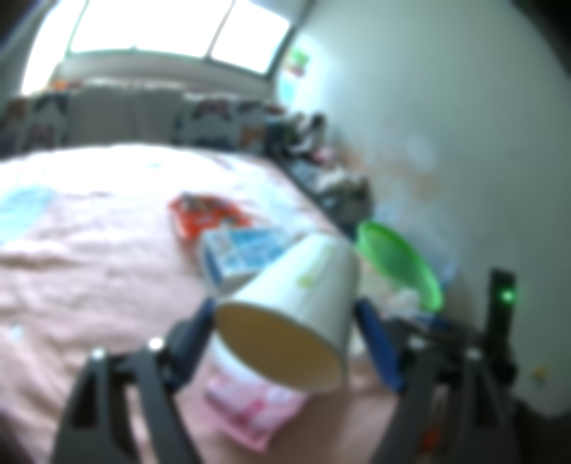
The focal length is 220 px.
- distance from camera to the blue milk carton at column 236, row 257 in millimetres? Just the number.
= 203
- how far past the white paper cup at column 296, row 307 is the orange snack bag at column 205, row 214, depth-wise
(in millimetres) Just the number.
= 188
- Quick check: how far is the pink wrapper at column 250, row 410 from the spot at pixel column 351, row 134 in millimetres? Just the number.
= 1431
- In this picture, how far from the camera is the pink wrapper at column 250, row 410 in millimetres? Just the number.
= 113
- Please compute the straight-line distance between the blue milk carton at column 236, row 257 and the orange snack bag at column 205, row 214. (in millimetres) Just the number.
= 96
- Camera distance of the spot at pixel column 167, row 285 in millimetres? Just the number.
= 191
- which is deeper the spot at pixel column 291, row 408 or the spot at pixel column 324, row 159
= spot at pixel column 324, row 159
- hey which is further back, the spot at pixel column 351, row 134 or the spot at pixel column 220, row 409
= spot at pixel column 351, row 134
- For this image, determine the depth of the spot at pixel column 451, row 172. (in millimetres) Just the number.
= 796
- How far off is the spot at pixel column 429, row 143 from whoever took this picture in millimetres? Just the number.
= 857
